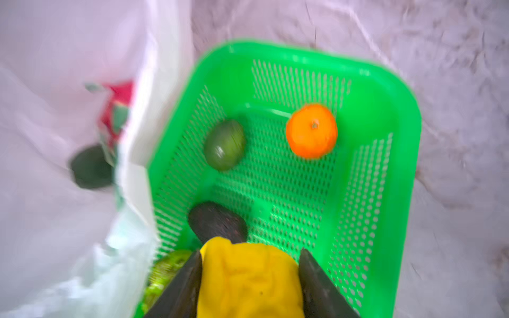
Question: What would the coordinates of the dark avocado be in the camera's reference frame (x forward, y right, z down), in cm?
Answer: 22.1, -4.1, 7.4

